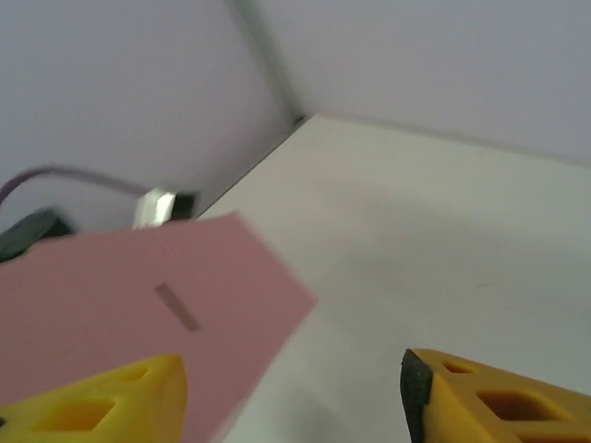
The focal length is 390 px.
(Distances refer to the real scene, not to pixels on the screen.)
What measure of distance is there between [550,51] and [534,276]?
0.253 meters

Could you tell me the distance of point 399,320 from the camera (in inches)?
18.25

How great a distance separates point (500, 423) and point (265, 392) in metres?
0.447

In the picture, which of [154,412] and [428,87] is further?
[428,87]

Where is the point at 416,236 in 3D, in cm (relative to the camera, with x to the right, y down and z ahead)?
(16.6, 2.1, 54.0)

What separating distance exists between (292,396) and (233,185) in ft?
1.767

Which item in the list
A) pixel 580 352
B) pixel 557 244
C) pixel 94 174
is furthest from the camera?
pixel 94 174

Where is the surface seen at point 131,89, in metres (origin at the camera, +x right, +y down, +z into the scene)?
(-0.299, -0.240, 0.709)

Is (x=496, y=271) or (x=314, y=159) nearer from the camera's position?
(x=496, y=271)

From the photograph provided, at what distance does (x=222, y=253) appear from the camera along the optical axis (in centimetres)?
26.2

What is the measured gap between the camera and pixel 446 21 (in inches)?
19.88

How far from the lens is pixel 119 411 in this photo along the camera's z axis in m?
0.066

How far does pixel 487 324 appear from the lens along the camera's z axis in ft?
1.373

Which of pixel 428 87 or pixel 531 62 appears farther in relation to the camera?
pixel 428 87

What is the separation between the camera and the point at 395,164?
0.664 metres

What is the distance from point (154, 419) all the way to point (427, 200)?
555 millimetres

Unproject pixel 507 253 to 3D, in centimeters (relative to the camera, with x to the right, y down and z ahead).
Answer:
(25.3, 3.8, 46.7)

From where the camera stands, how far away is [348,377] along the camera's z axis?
1.445ft

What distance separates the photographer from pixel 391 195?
2.017 ft

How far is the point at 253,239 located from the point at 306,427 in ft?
0.793

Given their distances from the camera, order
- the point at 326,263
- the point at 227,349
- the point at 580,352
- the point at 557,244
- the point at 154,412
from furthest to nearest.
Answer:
the point at 326,263 → the point at 557,244 → the point at 580,352 → the point at 227,349 → the point at 154,412

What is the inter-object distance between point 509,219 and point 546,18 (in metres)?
0.230

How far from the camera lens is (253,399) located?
0.467 meters
